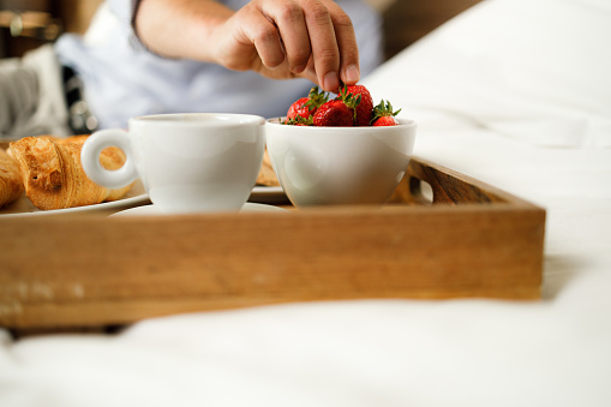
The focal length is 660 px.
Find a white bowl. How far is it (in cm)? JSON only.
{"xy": [339, 161], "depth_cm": 47.7}
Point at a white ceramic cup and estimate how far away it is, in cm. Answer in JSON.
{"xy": [184, 159], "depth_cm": 44.1}
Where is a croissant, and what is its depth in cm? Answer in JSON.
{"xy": [63, 172], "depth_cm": 52.1}
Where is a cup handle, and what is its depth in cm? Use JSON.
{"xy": [97, 167], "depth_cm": 46.6}
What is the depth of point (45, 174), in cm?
51.5
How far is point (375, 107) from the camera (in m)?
0.536
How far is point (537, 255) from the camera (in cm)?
37.5
